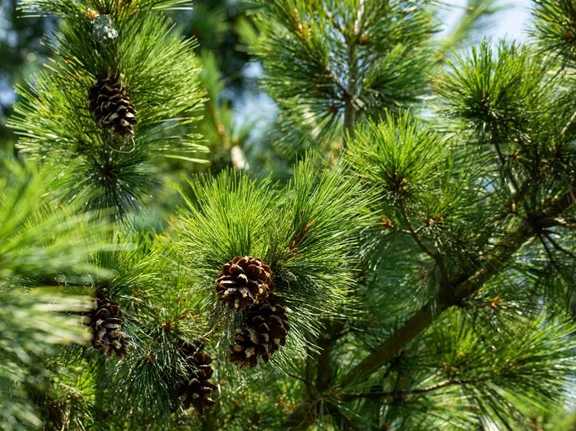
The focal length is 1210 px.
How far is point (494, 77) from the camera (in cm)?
126.2
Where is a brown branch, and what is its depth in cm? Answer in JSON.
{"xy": [400, 393], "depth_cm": 137.6}
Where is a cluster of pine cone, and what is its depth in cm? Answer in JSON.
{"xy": [254, 310], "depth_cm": 109.5}
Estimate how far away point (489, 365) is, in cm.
134.7
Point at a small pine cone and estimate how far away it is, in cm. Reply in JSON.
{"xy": [260, 334], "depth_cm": 107.9}
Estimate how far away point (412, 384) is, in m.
1.40
